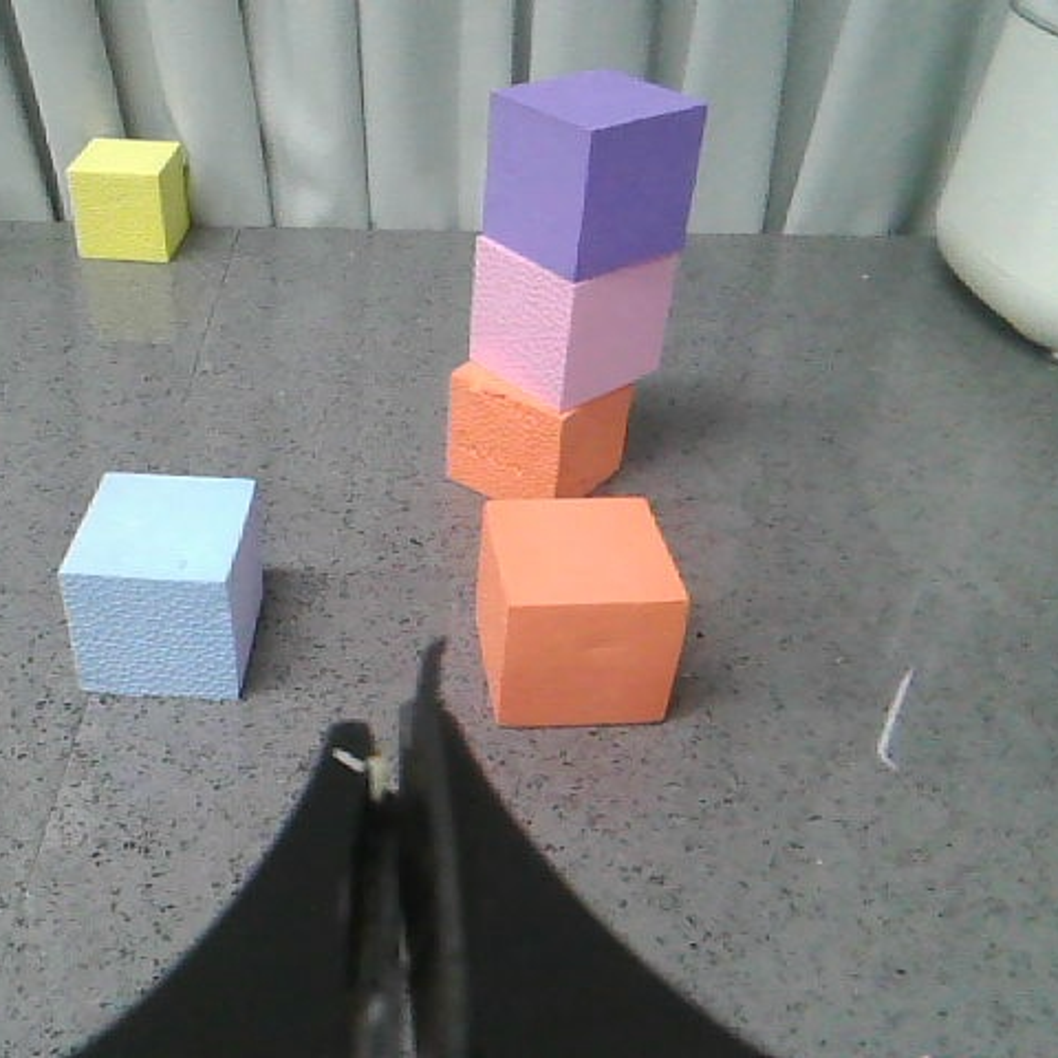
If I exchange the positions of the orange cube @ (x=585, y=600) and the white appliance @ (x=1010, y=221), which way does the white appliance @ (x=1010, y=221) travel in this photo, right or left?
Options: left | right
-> left
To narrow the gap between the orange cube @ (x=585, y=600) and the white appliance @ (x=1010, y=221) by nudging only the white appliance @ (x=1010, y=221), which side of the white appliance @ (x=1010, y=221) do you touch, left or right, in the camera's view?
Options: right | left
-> right
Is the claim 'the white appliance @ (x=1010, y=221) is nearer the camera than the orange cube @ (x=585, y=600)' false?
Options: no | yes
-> yes
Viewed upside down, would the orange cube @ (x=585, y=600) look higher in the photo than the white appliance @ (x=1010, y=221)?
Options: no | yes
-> yes
